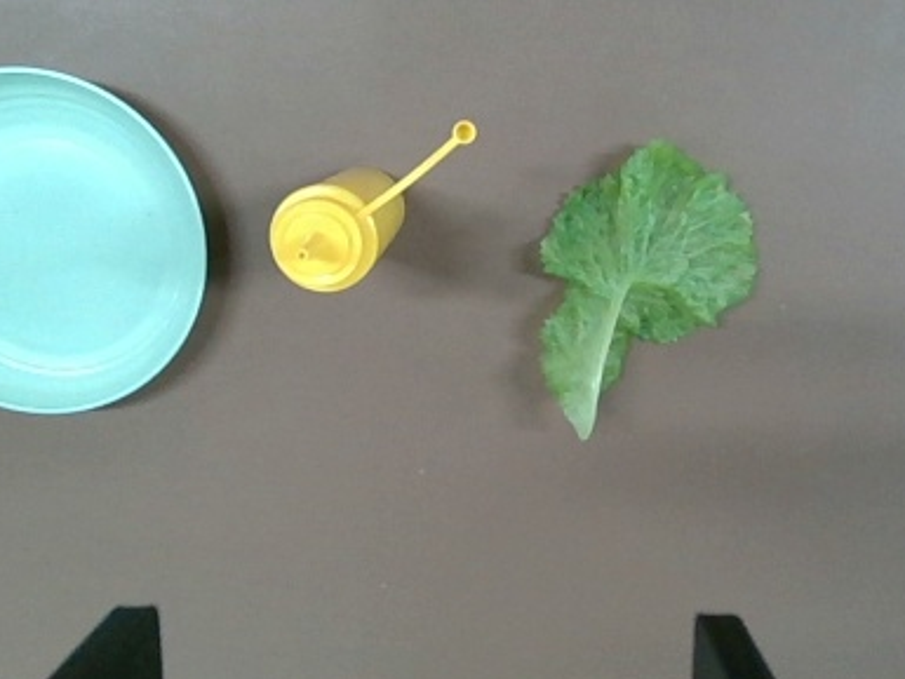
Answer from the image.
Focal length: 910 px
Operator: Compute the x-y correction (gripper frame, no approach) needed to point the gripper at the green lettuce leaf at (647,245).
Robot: 10.1 cm to the right; 5.0 cm up
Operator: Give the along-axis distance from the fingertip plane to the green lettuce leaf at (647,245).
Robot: approx. 36.6 cm
